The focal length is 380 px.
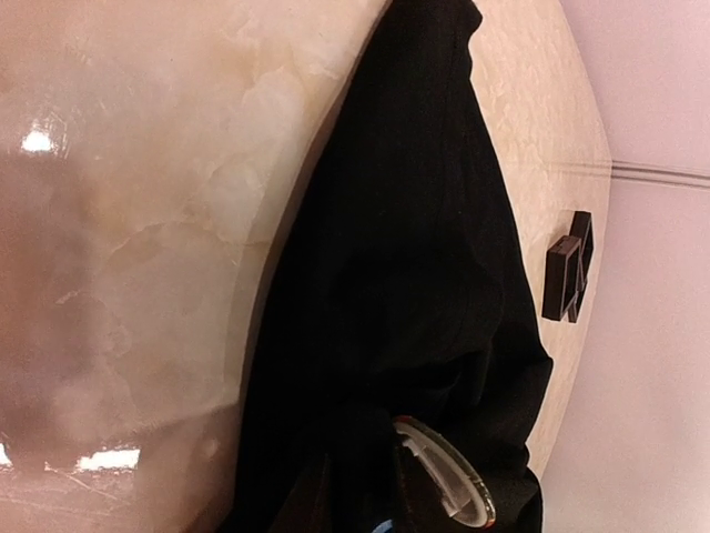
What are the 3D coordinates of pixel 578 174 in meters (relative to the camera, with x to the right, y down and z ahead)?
(0.268, -0.105, 0.404)

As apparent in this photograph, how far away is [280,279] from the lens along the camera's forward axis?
4.68 inches

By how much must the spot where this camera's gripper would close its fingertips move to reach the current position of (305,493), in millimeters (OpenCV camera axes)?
(-11, -4, -20)

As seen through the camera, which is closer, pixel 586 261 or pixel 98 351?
pixel 98 351

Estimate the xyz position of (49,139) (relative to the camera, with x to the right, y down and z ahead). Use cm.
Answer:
(-7.0, -2.9, 6.7)

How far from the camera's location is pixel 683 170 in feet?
1.858

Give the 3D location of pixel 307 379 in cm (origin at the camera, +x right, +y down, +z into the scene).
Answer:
(-1.5, 3.7, 11.9)

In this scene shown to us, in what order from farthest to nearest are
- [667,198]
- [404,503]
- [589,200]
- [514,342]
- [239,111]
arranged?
[667,198] → [589,200] → [514,342] → [239,111] → [404,503]

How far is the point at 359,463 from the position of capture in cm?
8.2

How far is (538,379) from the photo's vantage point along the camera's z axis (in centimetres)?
24.2

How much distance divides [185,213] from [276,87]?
0.158 ft

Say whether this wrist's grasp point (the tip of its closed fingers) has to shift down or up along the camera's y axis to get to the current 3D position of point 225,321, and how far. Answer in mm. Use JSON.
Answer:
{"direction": "up", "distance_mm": 35}

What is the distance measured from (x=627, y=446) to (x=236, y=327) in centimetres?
79.7

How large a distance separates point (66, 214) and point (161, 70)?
0.144 feet

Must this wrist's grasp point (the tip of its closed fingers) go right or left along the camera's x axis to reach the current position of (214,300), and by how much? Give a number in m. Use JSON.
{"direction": "left", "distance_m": 0.041}

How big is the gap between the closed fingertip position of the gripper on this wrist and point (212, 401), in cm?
4.9

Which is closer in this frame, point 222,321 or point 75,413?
point 75,413

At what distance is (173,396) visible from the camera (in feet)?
0.331

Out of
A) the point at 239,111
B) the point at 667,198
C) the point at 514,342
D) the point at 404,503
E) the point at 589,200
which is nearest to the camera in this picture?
the point at 404,503

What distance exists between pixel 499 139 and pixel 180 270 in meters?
0.205

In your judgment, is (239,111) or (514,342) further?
(514,342)

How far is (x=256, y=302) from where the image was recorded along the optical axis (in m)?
0.118

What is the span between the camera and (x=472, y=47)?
0.190 meters

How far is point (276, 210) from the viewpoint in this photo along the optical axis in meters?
0.119

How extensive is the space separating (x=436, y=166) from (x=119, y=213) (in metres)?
0.125

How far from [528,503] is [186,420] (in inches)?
7.66

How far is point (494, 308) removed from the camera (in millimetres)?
171
